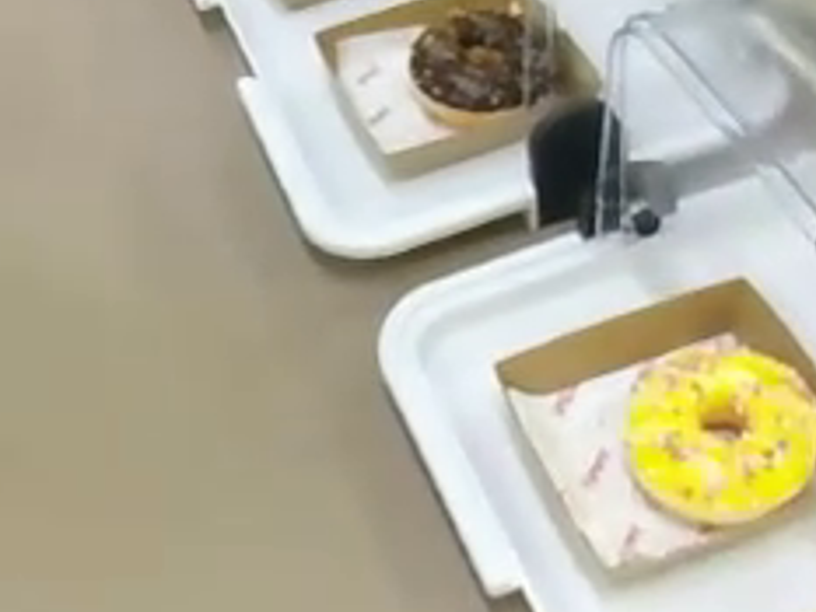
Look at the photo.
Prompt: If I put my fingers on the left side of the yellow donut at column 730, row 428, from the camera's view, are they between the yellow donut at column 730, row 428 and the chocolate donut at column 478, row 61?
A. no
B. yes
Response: B. yes

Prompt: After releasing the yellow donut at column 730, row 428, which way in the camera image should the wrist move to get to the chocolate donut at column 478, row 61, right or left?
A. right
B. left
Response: B. left

